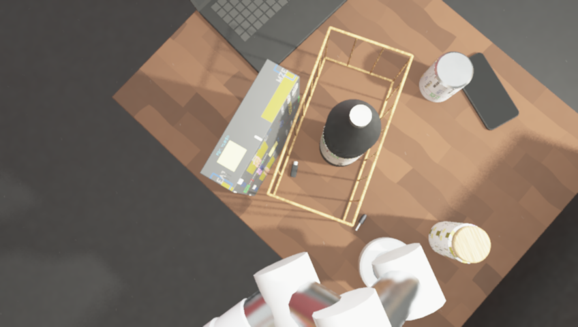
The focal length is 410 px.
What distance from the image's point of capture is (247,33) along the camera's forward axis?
90.5 centimetres

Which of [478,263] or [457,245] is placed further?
[478,263]

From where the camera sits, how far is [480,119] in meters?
0.882

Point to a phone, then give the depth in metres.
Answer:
[489, 95], 0.881 metres

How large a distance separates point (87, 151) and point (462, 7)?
153.9cm

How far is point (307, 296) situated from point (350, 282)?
1.035 ft

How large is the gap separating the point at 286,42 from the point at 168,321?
1.116 m

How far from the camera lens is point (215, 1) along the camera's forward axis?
3.000 feet

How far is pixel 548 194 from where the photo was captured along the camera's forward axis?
2.836 feet

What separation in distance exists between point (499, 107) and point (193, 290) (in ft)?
3.847

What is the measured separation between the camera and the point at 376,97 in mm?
895

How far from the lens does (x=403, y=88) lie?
89.6 centimetres

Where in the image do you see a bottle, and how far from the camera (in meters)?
(349, 132), 0.612 meters

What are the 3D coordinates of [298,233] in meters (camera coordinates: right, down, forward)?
(0.019, 0.147, 0.870)

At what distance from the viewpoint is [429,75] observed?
0.818 meters

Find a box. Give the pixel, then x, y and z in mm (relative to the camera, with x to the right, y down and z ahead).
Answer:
[255, 131], at (-48, -46, 596)

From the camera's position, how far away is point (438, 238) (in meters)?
0.795

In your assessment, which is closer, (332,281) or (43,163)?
(332,281)

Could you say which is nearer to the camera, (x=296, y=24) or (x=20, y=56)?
(x=296, y=24)

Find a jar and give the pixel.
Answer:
(459, 241)

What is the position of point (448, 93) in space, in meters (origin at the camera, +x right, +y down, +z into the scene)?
(0.317, -0.139, 0.819)
